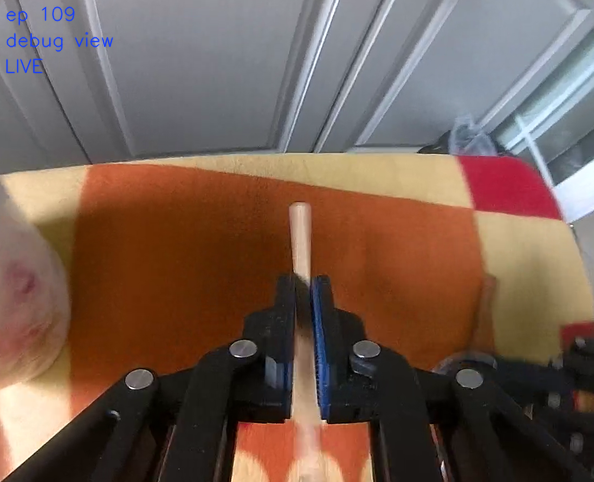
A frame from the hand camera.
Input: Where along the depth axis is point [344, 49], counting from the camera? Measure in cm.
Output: 40.2 centimetres.
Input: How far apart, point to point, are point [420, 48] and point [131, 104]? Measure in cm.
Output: 44.2 centimetres.
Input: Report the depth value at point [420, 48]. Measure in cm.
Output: 41.2 centimetres.
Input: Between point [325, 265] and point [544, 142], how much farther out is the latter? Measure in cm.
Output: 45.6 centimetres.
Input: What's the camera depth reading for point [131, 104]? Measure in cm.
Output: 42.4 centimetres.
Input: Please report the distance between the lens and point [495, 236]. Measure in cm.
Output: 21.9 centimetres.
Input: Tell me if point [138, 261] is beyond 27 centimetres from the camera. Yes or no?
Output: No.
